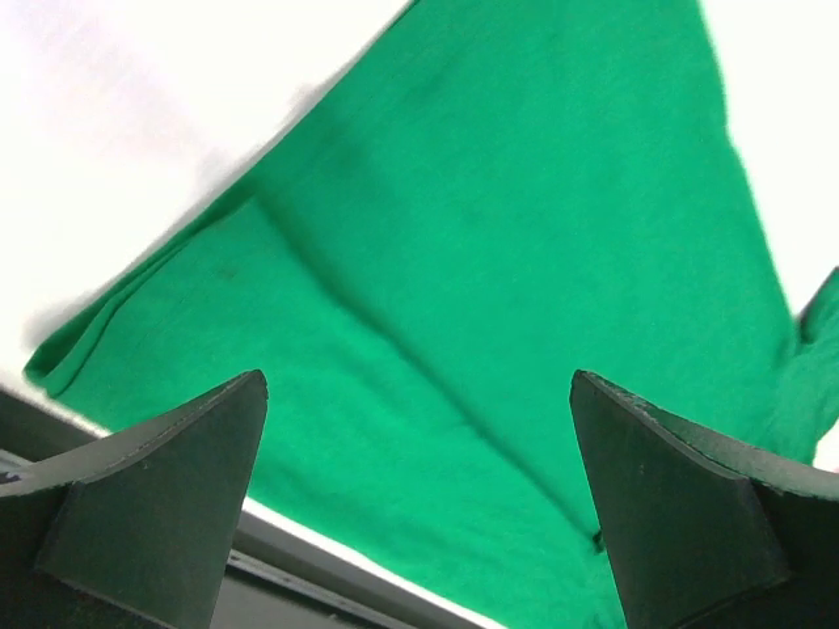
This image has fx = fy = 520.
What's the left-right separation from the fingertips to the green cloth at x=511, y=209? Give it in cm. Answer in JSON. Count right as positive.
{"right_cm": 4.4}
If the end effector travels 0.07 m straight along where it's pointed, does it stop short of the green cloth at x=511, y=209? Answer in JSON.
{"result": true}
